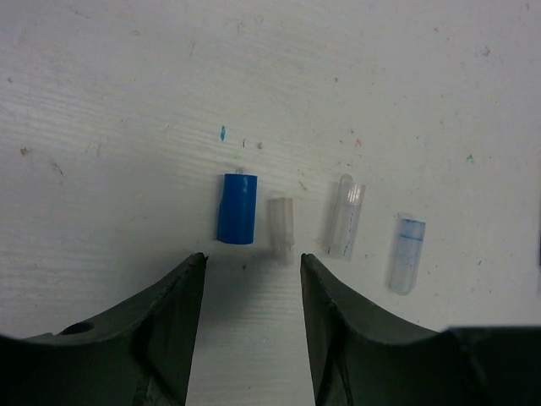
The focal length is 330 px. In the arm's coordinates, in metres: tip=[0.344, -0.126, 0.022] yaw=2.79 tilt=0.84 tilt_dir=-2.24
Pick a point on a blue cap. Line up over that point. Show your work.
Blue cap: pixel (237, 205)
Where the gripper would land: (250, 254)
Gap right in the image: about -0.009 m
Gap up in the image: about 0.025 m
Image right, in the arm's axes = (cos(yaw), sin(yaw)) = (cos(2.79), sin(2.79)) = (-0.939, 0.344)
Image up, in the arm's axes = (-sin(yaw), cos(yaw)) = (-0.344, -0.939)
Move = gap right * image right + gap up * image up = -0.009 * (-0.939, 0.344) + 0.025 * (-0.344, -0.939) = (0.000, -0.027) m
New position = tip + move = (0.344, -0.126) + (0.000, -0.027) = (0.344, -0.153) m
Length of the move = sqrt(0.000^2 + (-0.027)^2) = 0.027 m
Lined up before the move (within 0.02 m)? 0.027 >= 0.02, so no
